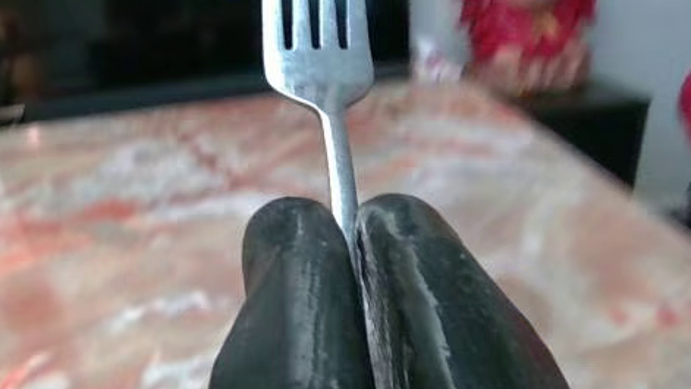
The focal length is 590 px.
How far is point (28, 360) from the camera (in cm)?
33.6
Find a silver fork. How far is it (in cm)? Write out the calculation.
Location: (324, 77)
Opposite edges: (265, 77), (372, 65)
Apparent size = √((372 − 265)² + (77 − 65)²) = 108 px
Physical size ≈ 2.2 cm
Depth = focal length × physical size ÷ apparent size = 590 × 2.2 ÷ 108 = 12.0 cm
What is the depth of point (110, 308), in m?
0.376
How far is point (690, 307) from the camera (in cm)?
30.9
